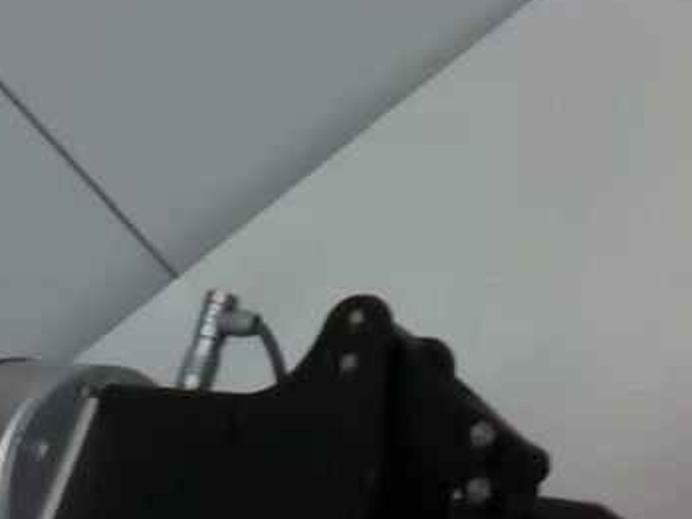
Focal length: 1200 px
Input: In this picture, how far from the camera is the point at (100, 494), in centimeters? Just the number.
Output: 22.2
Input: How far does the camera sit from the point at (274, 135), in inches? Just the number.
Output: 27.2
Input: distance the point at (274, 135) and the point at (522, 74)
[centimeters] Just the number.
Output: 14.3
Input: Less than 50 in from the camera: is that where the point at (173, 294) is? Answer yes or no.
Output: yes
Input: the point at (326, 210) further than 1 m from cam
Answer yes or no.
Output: no
